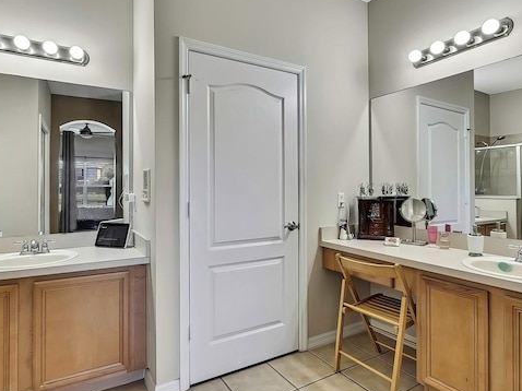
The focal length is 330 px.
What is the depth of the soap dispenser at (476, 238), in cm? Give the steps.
Endpoints: (475, 224), (475, 256)
True span: about 19.8 cm
Apparent span = 256 - 224 = 32 px
Depth = focal length * true span / apparent span = 330 * 19.8 / 32 = 204.2 cm
